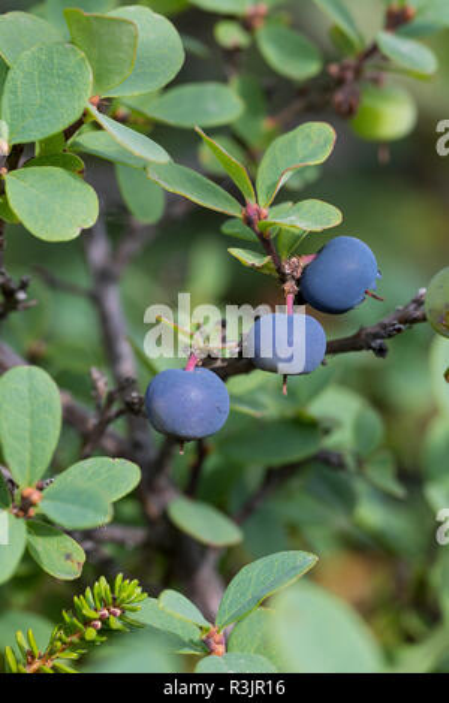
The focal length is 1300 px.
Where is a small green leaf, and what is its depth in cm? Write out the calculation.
Position in the image: (261, 584)
Edge pixels: (216, 621), (307, 552)
Size in pixels = sqrt((307 - 216)**2 + (621 - 552)**2) = 114 px
Actual size ~ 1.2 cm
Distance = focal length * actual size / size in pixels = 1300 * 1.2 / 114 = 13.7 cm
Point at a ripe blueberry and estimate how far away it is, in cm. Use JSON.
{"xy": [187, 403], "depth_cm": 13.5}
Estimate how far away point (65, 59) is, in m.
0.133
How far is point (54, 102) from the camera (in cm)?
13.5
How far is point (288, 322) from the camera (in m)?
0.134
